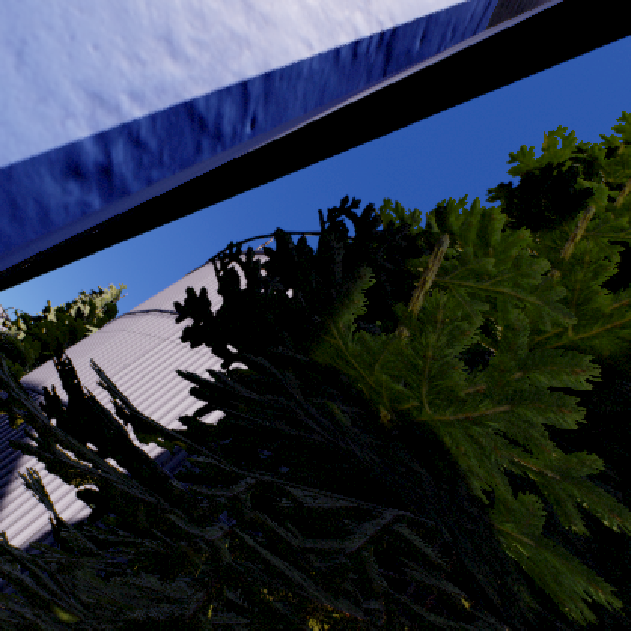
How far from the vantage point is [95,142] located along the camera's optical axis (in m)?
0.40

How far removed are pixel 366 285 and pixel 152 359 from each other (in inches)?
289

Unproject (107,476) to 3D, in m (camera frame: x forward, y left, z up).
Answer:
(3.24, 1.52, -1.18)

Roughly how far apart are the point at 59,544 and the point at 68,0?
6.72 meters

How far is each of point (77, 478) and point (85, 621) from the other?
841 mm

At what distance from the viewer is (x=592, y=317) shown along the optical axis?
277cm

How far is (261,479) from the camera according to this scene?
415cm

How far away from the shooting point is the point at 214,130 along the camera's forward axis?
0.52 meters

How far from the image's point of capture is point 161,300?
1143cm

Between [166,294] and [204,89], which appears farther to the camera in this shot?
[166,294]

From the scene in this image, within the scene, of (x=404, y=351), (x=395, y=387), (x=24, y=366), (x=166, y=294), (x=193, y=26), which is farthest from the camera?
(x=24, y=366)

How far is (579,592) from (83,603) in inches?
106

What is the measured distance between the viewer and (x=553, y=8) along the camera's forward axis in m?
5.23

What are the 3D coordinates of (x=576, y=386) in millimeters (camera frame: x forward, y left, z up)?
(1496, -748, -220)

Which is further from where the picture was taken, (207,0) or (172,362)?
(172,362)

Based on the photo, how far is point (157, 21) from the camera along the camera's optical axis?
442 mm

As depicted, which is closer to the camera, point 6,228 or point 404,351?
point 6,228

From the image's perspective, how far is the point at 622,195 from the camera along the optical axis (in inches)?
153

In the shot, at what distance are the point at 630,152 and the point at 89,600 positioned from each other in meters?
8.33

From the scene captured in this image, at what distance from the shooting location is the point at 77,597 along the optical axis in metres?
2.72

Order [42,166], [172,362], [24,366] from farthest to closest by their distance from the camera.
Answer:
[24,366], [172,362], [42,166]

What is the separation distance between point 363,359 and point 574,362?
917 mm

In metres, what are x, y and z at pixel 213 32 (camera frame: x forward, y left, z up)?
(0.49, 0.10, 0.27)
